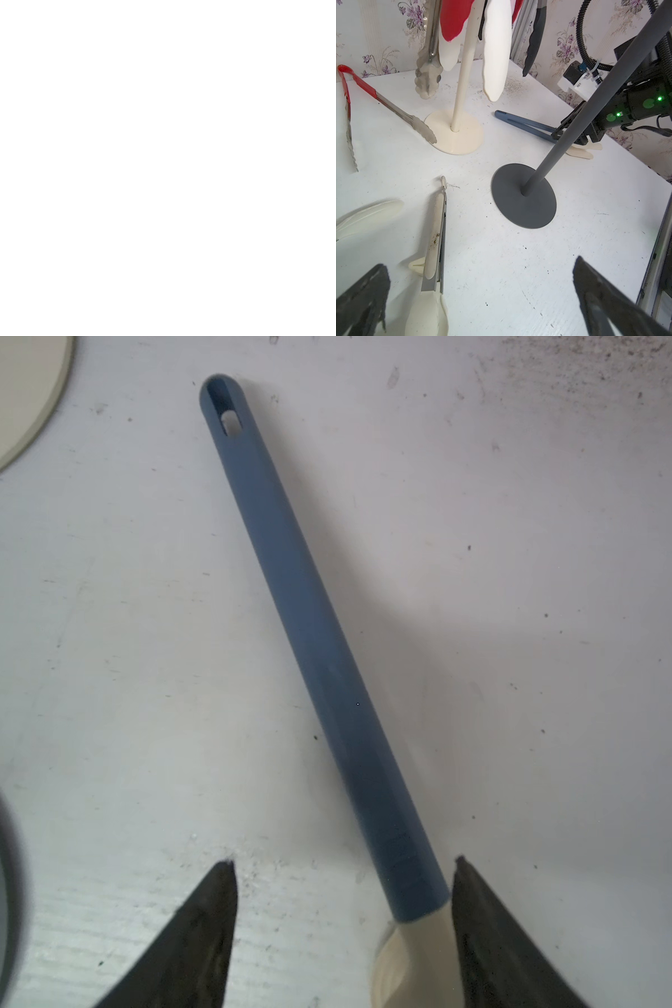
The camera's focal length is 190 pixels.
What's the horizontal offset of the dark grey rack at (562, 145) from the tool tip in this view?

right 11.5 cm

What is the forward (approach-axis) distance from the jaw tips to the dark grey rack at (562, 145)?

19.2 cm

move needed by the fingertips to reach the cream-white rack at (463, 87), gripper frame

left 3.4 cm, then up 5.2 cm, then forward 30.9 cm

